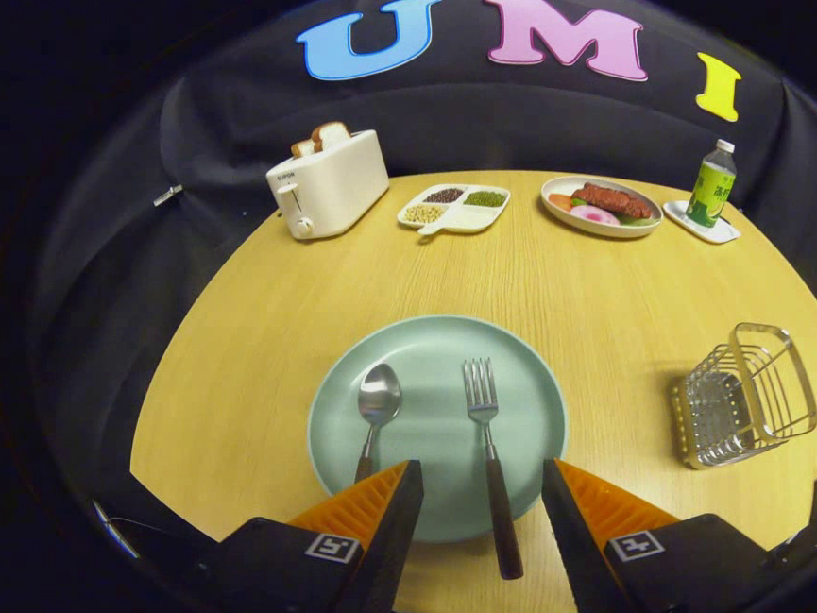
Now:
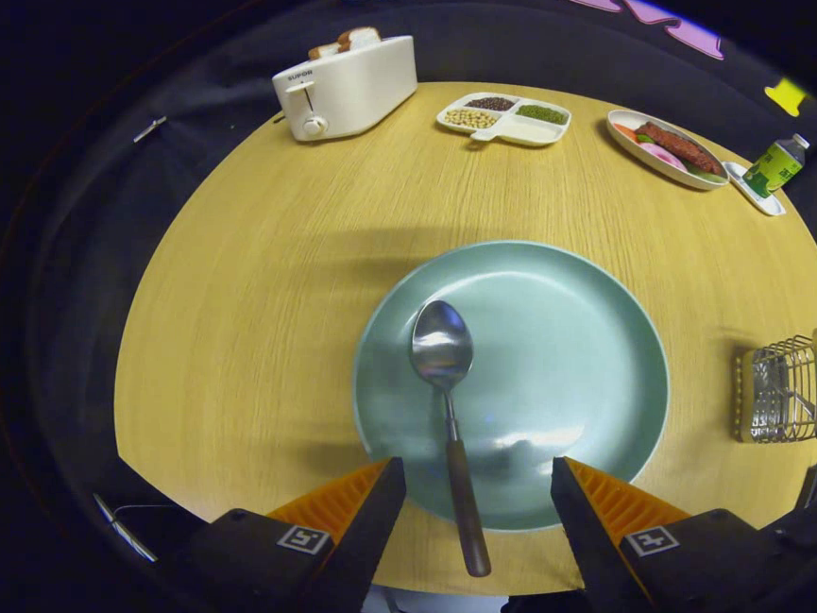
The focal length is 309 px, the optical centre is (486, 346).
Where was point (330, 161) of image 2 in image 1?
[317, 259]
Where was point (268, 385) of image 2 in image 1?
[260, 428]
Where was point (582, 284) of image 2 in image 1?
[491, 343]
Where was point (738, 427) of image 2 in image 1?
[686, 455]
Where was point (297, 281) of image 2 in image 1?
[287, 354]
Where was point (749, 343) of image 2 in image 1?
[687, 371]
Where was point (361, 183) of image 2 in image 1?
[337, 279]
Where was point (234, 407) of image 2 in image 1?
[234, 443]
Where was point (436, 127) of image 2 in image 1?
[398, 225]
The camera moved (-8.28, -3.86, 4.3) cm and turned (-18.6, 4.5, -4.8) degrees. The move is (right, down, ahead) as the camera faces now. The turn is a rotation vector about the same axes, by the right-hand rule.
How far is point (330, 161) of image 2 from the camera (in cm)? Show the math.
In image 1: (317, 259)
Lens distortion: too large to triangulate
Estimated depth ≈ 26.4 cm
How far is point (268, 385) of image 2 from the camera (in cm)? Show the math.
In image 1: (260, 428)
Lens distortion: too large to triangulate
Estimated depth ≈ 19.1 cm
